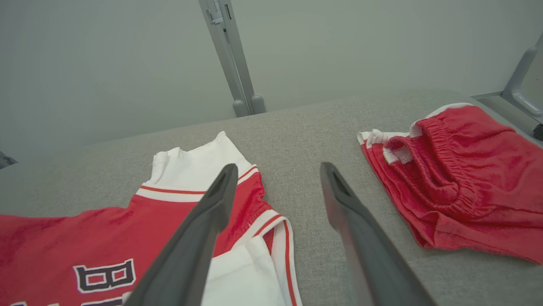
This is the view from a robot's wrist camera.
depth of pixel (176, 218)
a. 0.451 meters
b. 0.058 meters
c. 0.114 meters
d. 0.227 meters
d
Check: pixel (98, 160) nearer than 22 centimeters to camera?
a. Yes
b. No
b
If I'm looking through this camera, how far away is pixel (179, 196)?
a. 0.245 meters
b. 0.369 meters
a
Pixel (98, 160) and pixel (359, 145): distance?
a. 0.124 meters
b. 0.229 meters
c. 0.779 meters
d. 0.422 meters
d
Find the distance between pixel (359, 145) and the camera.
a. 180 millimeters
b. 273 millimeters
b
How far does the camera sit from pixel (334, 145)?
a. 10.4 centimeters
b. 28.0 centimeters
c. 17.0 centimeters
b
